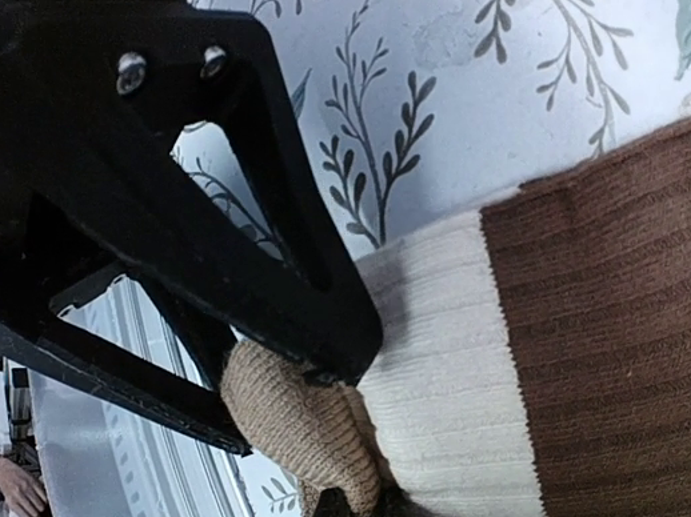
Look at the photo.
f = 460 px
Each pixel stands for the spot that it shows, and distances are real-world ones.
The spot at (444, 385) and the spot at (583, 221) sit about 3.8cm from each other.
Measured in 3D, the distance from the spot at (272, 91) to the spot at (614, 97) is 6.6cm.
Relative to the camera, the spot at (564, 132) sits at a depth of 7.4cm.
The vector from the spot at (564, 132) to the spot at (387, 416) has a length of 6.4cm.
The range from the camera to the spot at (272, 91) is 8.9cm.
